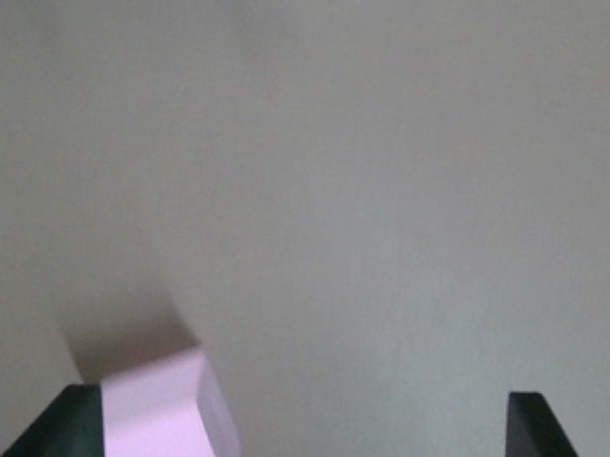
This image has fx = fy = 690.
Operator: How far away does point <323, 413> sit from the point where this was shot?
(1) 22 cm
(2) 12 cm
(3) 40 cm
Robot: (3) 40 cm
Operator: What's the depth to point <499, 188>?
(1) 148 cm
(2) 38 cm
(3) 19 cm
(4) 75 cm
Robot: (2) 38 cm
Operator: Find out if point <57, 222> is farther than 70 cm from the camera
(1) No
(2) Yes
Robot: (1) No
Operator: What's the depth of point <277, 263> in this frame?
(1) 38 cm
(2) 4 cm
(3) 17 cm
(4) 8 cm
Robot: (1) 38 cm
